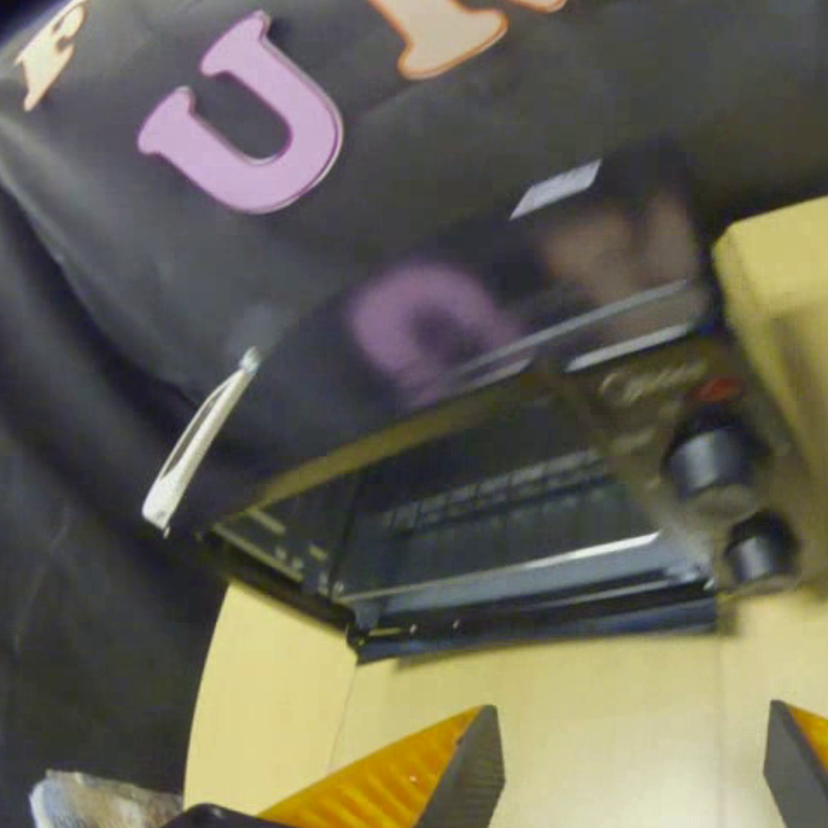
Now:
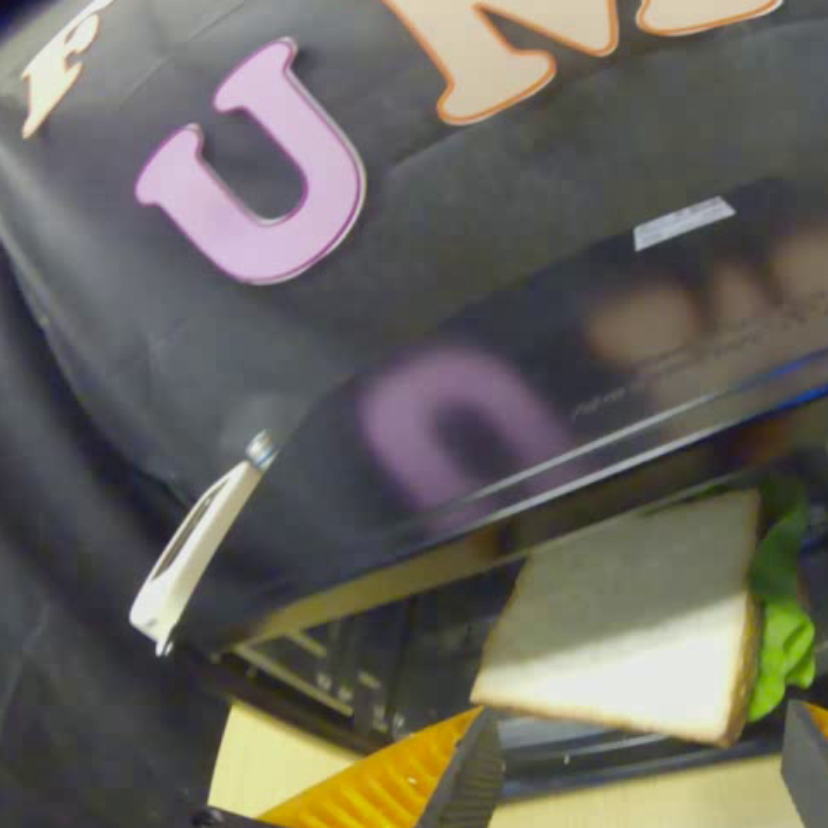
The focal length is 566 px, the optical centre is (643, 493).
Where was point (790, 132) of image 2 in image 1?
[745, 74]
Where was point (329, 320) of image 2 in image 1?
[320, 240]
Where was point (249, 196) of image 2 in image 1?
[240, 142]
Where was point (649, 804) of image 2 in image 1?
[510, 661]
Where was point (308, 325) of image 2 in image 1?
[301, 245]
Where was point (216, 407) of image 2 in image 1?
[221, 318]
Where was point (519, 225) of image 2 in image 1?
[484, 159]
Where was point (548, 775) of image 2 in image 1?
[439, 631]
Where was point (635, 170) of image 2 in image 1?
[590, 110]
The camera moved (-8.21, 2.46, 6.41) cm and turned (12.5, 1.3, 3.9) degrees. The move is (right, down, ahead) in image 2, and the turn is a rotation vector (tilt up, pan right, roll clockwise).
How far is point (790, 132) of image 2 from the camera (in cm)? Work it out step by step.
Same point in image 1: (745, 74)
Lens distortion: too large to triangulate
Estimated depth ≈ 43.3 cm
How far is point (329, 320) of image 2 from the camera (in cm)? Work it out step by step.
Same point in image 1: (320, 240)
Lens distortion: too large to triangulate
Estimated depth ≈ 56.0 cm
